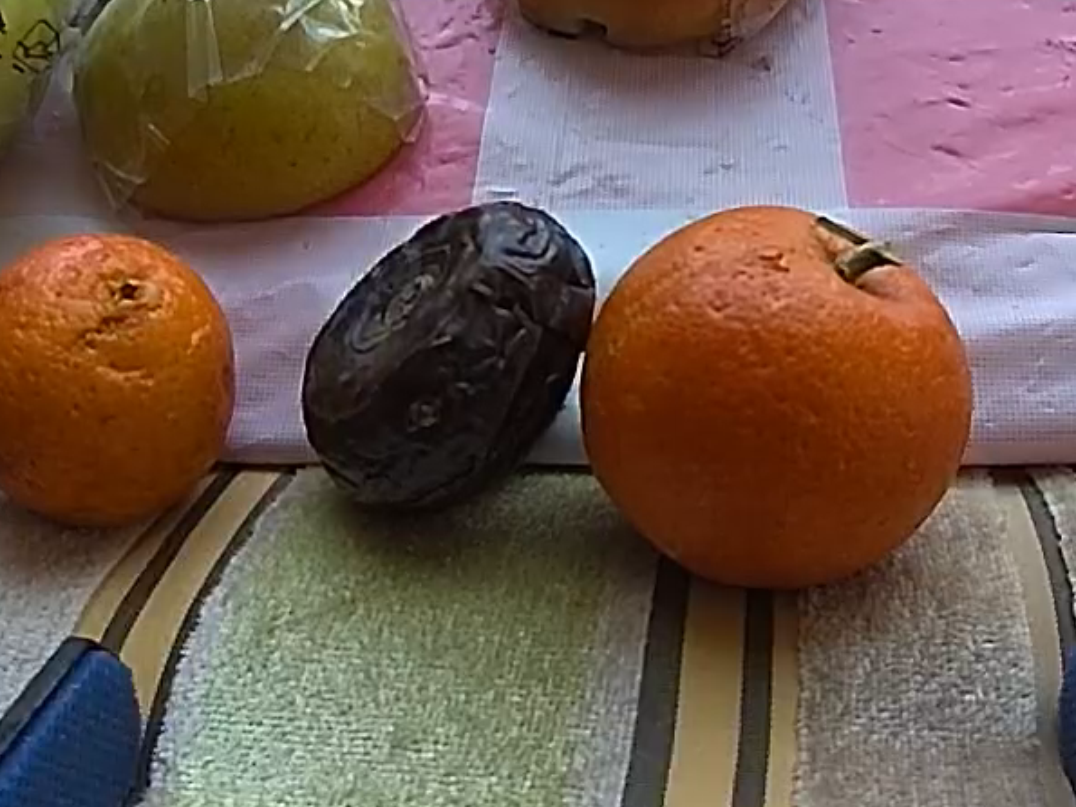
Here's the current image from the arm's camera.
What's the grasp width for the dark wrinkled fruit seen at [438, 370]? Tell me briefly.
Just about 39 millimetres.
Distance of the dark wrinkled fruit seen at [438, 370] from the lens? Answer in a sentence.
The depth is 121 millimetres.
